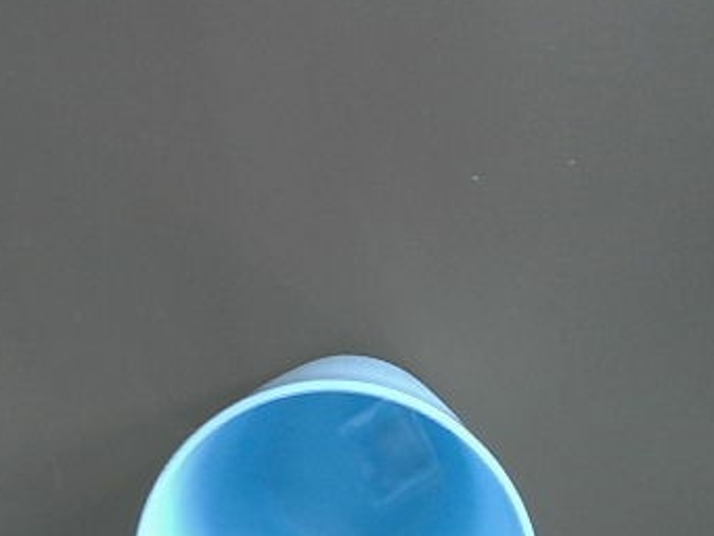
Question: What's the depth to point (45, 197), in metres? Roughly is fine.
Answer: about 0.26 metres

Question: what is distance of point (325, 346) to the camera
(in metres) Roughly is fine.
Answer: about 0.26 metres

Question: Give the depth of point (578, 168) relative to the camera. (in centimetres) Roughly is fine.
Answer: about 26 centimetres

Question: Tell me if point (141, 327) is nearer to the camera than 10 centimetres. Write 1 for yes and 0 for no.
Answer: 0

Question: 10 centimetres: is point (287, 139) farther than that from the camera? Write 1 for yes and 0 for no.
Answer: 1

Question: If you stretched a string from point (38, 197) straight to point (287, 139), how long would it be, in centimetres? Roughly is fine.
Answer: about 7 centimetres

